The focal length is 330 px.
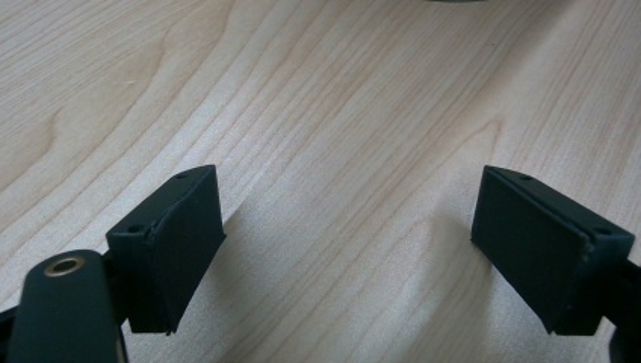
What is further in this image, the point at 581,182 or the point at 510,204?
the point at 581,182

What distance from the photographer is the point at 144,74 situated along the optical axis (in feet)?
0.43

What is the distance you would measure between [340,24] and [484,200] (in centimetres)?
10.0

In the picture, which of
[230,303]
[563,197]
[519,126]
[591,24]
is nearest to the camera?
[563,197]

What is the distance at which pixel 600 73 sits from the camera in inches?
5.23

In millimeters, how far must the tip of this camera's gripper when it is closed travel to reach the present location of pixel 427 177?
27

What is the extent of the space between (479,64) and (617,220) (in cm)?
7.4

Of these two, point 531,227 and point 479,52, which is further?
point 479,52

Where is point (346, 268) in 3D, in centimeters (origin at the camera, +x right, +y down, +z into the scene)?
(0.8, 2.6, 9.9)

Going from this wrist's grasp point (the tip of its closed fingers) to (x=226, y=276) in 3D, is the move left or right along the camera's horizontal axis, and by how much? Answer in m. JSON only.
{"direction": "left", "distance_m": 0.038}

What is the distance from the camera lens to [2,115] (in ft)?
0.40

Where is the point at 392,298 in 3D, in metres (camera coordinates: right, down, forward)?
(0.021, 0.034, 0.095)

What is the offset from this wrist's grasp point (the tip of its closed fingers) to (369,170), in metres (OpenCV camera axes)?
(0.007, -0.006, 0.002)

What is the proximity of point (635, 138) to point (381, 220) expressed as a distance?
10.0 centimetres

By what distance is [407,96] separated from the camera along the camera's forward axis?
0.418 ft

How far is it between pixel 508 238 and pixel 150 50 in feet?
0.49

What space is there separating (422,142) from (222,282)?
0.268 feet

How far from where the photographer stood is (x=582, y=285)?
0.06 m

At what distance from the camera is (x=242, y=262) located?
0.10 meters

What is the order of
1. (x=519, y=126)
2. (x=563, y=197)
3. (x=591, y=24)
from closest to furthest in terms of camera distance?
(x=563, y=197) < (x=519, y=126) < (x=591, y=24)

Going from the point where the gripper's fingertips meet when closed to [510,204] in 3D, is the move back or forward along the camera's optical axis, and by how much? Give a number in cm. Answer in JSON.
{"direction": "back", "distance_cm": 3.3}

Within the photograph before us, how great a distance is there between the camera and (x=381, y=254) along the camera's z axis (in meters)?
0.10

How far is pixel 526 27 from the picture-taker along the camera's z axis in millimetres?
144

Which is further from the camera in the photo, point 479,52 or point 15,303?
point 479,52

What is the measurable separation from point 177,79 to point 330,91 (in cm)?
6.1

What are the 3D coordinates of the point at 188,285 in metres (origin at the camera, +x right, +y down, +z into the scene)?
(-0.030, 0.023, 0.073)

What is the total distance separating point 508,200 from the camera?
7.9cm
